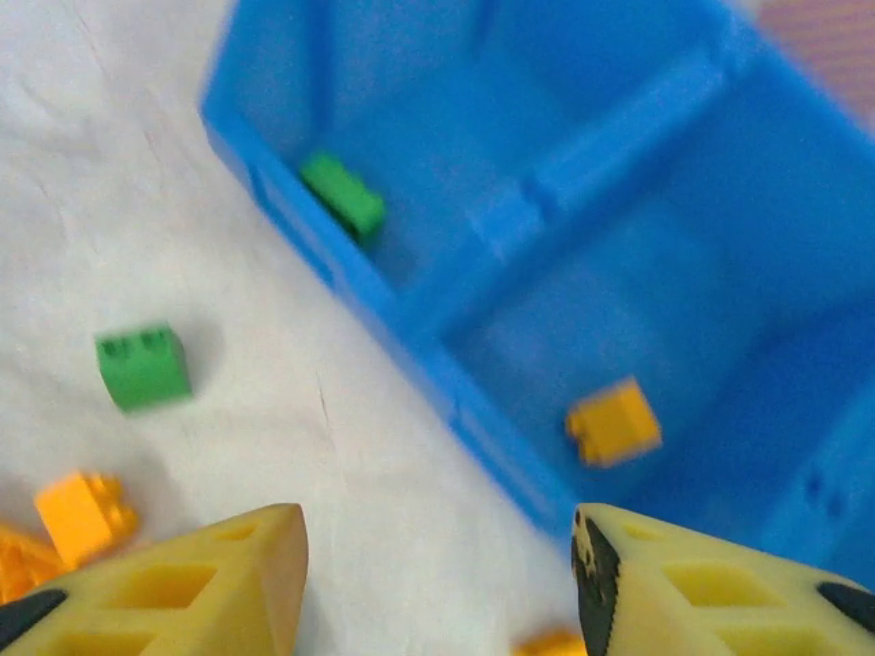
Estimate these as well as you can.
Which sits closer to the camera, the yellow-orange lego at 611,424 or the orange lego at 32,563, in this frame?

the orange lego

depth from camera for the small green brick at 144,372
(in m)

about 0.246m

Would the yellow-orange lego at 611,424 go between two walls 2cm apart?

no

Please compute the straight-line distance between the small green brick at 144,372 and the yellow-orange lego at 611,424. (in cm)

about 22.9cm

